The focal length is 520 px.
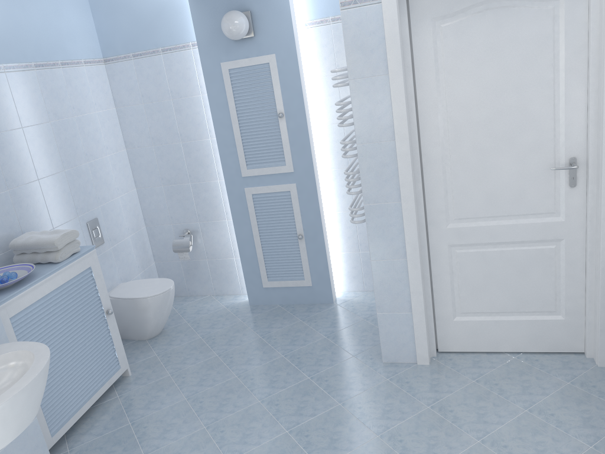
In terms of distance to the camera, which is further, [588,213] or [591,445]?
[588,213]

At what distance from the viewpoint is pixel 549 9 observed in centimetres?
245

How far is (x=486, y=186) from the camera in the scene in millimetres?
2792

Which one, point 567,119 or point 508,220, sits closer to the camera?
point 567,119

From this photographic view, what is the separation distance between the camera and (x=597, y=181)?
2.58 metres

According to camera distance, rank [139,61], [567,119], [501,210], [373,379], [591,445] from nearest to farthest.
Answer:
[591,445], [567,119], [501,210], [373,379], [139,61]

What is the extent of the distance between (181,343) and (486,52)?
108 inches

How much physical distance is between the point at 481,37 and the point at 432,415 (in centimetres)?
190

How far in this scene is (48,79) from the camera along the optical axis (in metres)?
3.49

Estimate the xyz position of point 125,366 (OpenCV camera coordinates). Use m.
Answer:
(-1.16, 0.91, 3.43)

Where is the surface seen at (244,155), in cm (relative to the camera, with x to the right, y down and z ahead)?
(-42, -52, 382)

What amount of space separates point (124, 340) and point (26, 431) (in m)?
1.47

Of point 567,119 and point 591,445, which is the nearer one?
point 591,445

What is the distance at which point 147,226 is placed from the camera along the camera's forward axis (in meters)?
4.47

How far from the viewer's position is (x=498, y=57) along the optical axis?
101 inches

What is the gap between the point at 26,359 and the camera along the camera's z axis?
2178mm

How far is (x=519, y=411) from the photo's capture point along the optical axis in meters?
2.59

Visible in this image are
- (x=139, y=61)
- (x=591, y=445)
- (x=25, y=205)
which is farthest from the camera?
(x=139, y=61)

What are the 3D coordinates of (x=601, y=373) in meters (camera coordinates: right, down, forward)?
(1.58, 0.77, 2.77)

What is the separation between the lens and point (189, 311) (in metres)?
4.30

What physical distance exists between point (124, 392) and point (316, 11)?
2.80m

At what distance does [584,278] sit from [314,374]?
161cm

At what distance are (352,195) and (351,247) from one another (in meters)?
0.41
